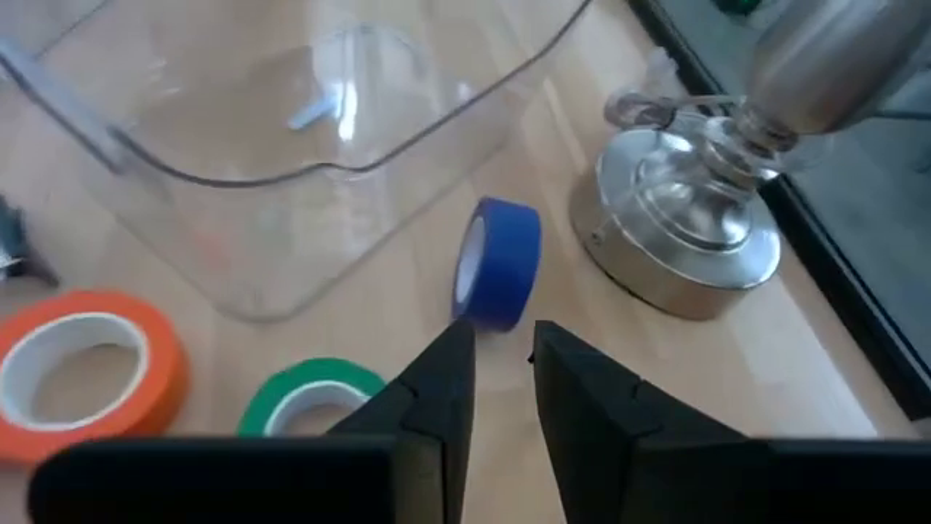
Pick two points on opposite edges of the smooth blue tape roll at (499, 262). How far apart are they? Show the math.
Actual span ≈ 5.9 cm
Opposite edges: (481, 329), (513, 203)
Span in the image = √((513 - 481)² + (329 - 203)²) = 130 px
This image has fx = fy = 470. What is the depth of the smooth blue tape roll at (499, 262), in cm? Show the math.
Depth = focal length · actual span / span in the image = 470 · 5.9 / 130 = 21.3 cm
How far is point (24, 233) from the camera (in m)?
0.204
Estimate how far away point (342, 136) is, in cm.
29.0
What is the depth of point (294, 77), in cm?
30.7
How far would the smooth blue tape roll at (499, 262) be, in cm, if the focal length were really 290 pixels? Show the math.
Depth = focal length · actual span / span in the image = 290 · 5.9 / 130 = 13.2 cm
